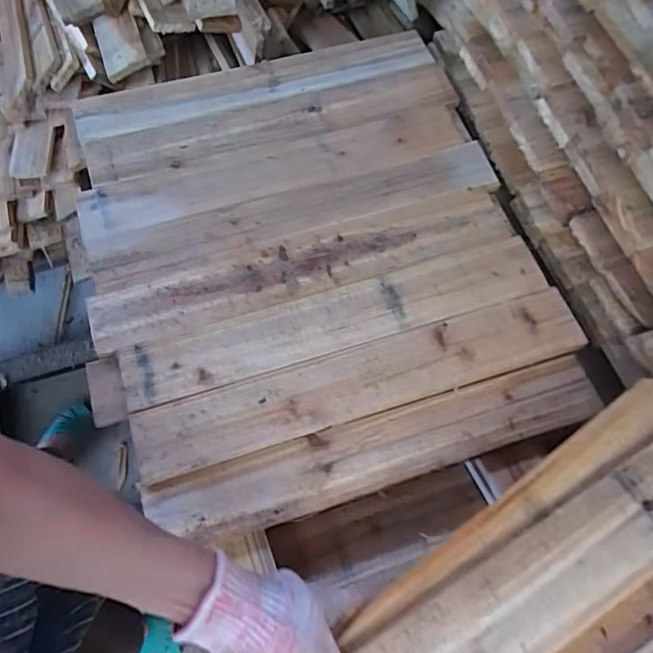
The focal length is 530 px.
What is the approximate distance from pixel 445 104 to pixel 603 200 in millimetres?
259

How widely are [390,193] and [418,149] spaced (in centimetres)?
8.5

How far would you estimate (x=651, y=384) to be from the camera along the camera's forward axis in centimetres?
53.3

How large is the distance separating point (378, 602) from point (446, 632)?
0.174ft

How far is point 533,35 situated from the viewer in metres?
0.657

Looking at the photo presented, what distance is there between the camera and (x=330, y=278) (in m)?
0.618

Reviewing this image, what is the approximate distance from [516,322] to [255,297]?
0.294 m

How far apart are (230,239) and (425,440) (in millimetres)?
314

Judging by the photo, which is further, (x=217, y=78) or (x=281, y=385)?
(x=217, y=78)

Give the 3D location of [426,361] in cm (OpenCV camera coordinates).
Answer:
(10.5, 3.6, 58.8)

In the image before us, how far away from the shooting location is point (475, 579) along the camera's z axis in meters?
0.446

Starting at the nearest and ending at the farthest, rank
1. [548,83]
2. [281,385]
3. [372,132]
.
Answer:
1. [281,385]
2. [548,83]
3. [372,132]

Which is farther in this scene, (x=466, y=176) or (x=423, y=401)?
(x=466, y=176)

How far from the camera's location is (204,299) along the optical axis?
0.591 m

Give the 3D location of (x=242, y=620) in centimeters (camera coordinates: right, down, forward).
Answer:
(-5.9, 20.1, 37.2)

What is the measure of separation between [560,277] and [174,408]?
19.16 inches

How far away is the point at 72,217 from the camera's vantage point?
1074 mm

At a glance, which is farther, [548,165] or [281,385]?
[548,165]

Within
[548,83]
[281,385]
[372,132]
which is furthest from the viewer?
[372,132]

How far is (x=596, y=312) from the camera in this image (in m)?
0.654

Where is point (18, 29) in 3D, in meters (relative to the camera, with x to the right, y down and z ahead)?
(-0.614, -0.592, 0.982)

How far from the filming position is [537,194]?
0.699 m

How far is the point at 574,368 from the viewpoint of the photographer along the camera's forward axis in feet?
2.040
